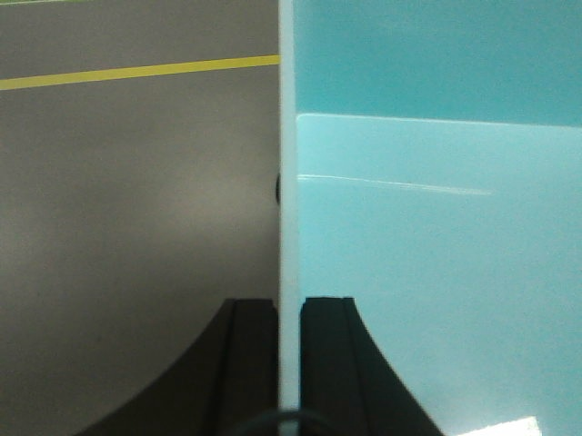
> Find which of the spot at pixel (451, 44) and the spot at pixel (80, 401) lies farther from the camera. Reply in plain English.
I think the spot at pixel (80, 401).
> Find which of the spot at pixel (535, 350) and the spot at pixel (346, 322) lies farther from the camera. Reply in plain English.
I think the spot at pixel (535, 350).
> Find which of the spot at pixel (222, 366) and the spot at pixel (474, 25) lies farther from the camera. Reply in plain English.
I think the spot at pixel (474, 25).
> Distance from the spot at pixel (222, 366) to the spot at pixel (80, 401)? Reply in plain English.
Roughly 119.5 centimeters.
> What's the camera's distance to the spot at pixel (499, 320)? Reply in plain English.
Roughly 21.6 centimeters.
